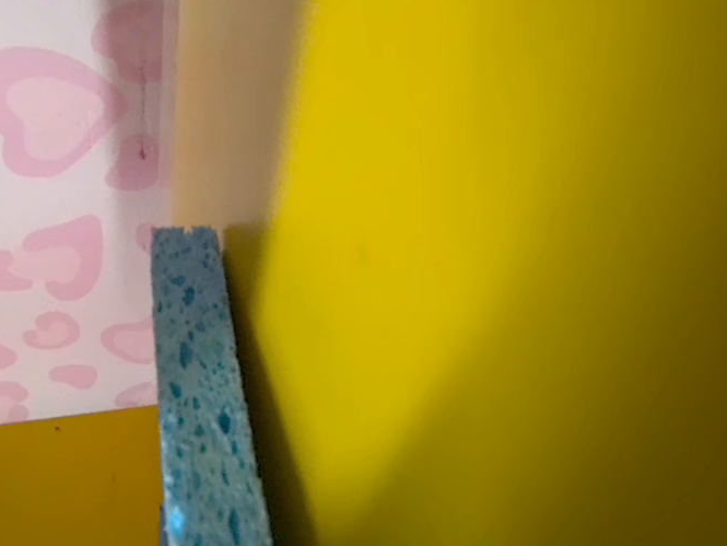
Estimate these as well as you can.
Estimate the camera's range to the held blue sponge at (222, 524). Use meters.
0.099 meters
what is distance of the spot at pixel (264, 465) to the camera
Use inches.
5.2 inches
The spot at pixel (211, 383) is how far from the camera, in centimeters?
11.6 centimeters
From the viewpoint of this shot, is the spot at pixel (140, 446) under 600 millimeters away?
Yes
